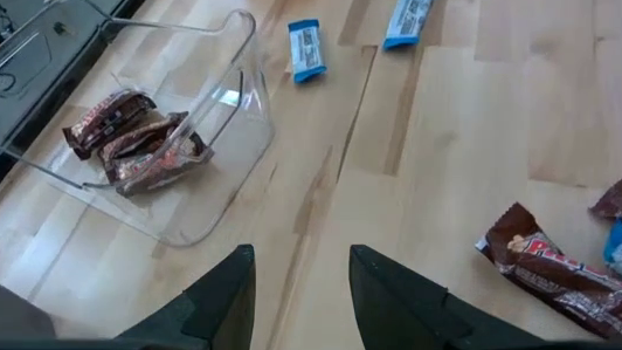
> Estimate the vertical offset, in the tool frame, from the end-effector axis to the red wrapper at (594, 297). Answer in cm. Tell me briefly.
It's 6.4 centimetres down.
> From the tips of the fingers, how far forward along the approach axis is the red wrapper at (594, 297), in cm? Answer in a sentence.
The forward distance from the fingertips along the gripper's axis to the red wrapper at (594, 297) is 7.2 centimetres.
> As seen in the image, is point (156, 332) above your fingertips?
No.
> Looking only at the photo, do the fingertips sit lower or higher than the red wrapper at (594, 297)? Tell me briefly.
The fingertips are higher in the photo.
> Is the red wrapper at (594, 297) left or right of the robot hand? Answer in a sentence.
Relative to the gripper, the red wrapper at (594, 297) is on the right.
